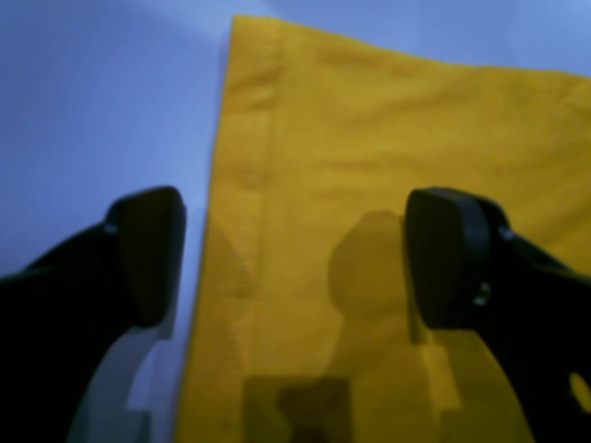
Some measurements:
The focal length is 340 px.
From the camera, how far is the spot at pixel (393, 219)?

0.126m

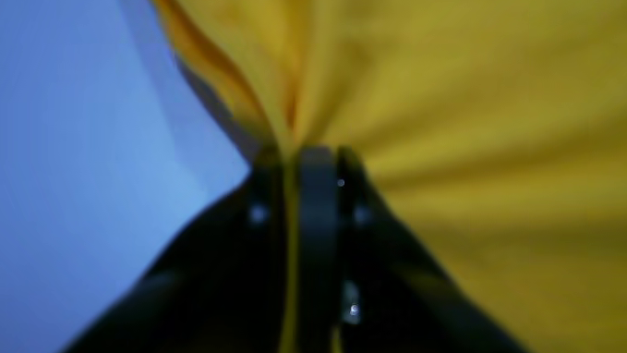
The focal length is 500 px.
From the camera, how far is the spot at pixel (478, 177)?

0.127m

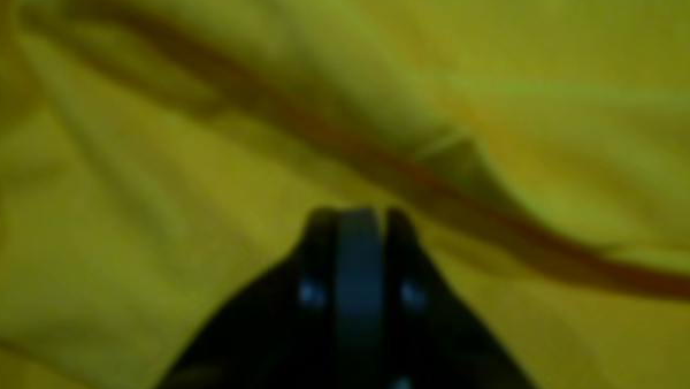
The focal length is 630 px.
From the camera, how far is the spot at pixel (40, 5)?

0.158m

